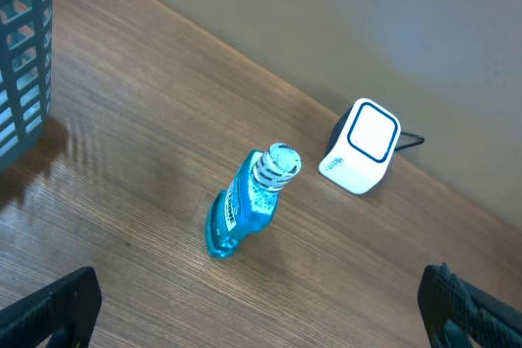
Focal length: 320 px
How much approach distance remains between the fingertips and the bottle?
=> Something like 17.3 centimeters.
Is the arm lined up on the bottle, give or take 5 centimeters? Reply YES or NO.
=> NO
